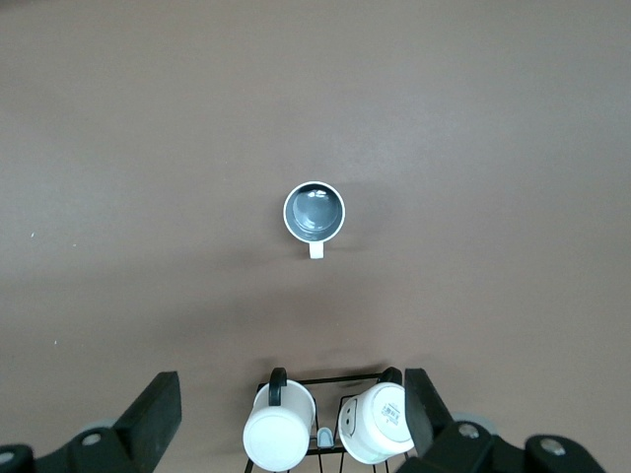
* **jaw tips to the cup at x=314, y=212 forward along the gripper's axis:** 43.8 cm
